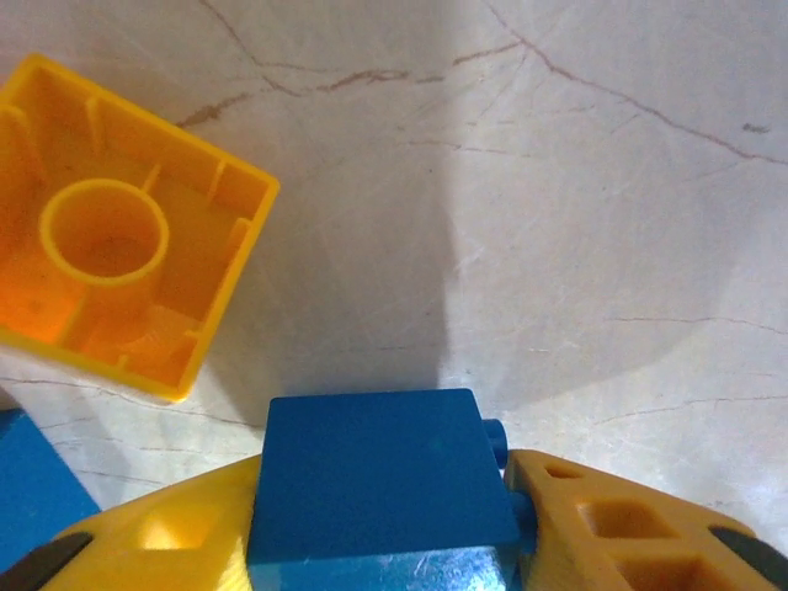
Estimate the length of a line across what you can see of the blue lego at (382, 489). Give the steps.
Real span ≈ 3.9 cm
Opposite edges: (257, 492), (505, 488)
Span in the image = √((505 - 257)² + (492 - 488)²) = 248 px
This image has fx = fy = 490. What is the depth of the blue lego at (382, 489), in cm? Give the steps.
Distance = focal length × real span / span in the image = 490 × 3.9 / 248 = 7.7 cm
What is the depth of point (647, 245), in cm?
8.7
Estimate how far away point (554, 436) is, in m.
0.112
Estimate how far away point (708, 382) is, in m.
0.108
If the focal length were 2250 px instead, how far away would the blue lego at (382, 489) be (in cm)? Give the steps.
Distance = focal length × real span / span in the image = 2250 × 3.9 / 248 = 35.4 cm
